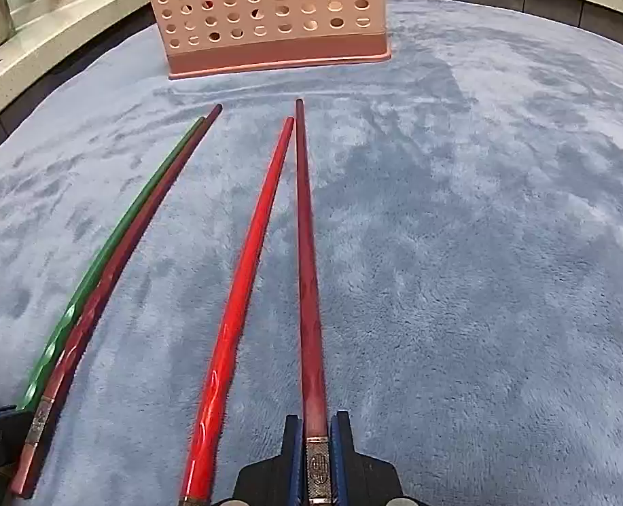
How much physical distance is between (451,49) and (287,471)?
325mm

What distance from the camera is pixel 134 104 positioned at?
0.299m

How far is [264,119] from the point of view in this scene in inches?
9.48

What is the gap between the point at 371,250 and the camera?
0.532 feet

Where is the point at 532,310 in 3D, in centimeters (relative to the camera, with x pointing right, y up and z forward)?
(7.8, -1.8, 13.4)

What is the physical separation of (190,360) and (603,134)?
254 mm

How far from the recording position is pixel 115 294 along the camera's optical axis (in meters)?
0.164

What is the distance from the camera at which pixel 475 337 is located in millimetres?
130

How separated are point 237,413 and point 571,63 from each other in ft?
1.187

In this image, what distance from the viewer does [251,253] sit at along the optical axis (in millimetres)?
166

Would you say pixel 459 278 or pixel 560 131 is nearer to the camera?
pixel 459 278

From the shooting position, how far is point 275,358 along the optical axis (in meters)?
0.136

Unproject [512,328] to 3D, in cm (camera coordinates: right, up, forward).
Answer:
(6.9, -2.4, 13.0)

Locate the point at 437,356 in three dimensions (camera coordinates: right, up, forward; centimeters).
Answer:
(4.0, -3.2, 12.8)

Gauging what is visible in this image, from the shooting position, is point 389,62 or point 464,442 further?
point 389,62

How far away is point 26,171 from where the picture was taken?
257mm

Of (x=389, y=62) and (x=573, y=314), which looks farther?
(x=389, y=62)

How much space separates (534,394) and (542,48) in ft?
1.089

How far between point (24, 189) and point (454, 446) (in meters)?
0.292

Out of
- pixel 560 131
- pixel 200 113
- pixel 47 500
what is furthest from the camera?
pixel 200 113

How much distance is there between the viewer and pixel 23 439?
0.117 m

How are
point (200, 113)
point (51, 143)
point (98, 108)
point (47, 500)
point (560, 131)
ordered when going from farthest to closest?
point (98, 108) > point (51, 143) > point (200, 113) > point (560, 131) > point (47, 500)

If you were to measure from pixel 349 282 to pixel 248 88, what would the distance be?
19.0cm
